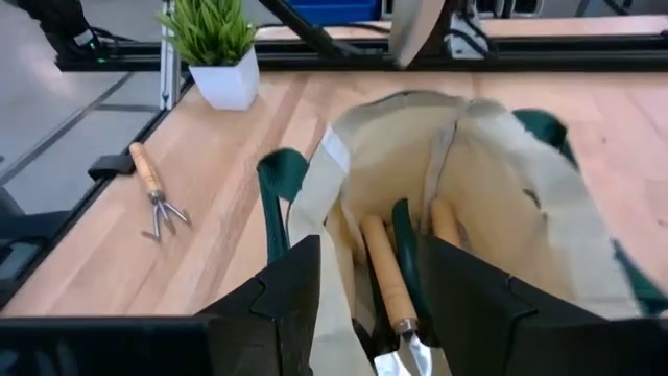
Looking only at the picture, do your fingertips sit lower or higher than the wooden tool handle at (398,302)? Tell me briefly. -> The fingertips are higher in the picture.
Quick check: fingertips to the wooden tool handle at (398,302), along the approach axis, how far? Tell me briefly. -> 8 cm ahead.
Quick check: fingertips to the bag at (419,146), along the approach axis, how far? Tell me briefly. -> 12 cm ahead.
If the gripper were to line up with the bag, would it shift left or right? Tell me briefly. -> Confirmed: right.
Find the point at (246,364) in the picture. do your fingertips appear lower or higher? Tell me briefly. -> The fingertips are higher in the picture.
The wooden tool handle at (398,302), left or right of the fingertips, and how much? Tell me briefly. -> About 3 cm right.
